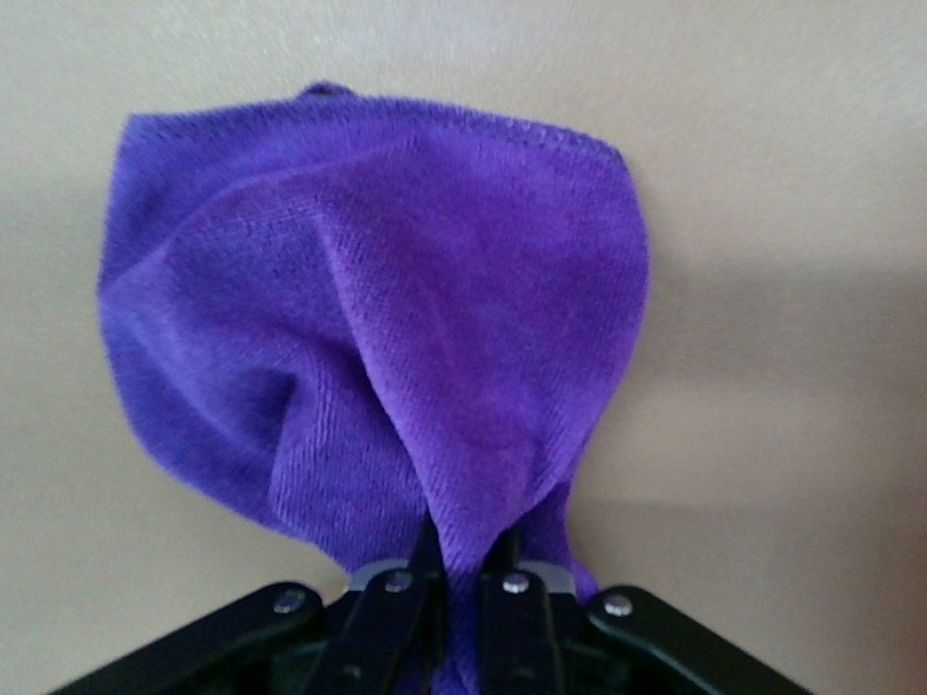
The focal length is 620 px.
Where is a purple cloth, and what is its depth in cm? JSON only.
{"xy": [372, 301], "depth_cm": 13.4}
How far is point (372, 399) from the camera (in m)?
0.141
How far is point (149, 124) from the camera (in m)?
0.147
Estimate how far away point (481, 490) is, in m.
0.134
